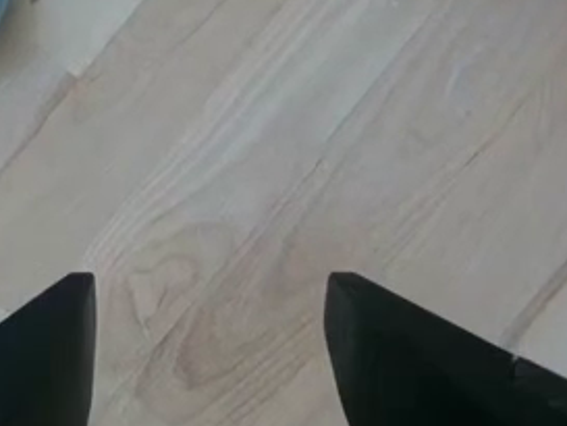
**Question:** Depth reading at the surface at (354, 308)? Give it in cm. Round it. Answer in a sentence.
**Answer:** Its depth is about 10 cm.

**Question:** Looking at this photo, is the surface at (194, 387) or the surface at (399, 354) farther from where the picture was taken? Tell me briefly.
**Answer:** The surface at (194, 387), by depth.

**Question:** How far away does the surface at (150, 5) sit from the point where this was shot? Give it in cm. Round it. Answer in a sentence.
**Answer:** It's roughly 27 cm from the lens.

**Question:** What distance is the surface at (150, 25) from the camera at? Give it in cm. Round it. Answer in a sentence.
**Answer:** Its depth is about 26 cm.

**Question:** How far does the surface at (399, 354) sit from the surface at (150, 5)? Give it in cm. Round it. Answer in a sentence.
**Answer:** They're about 22 cm apart.

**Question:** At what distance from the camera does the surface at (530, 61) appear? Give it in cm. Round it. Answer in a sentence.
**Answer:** The surface at (530, 61) sits about 27 cm away.

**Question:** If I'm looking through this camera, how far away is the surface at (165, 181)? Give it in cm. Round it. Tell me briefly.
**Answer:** Maybe 26 cm.

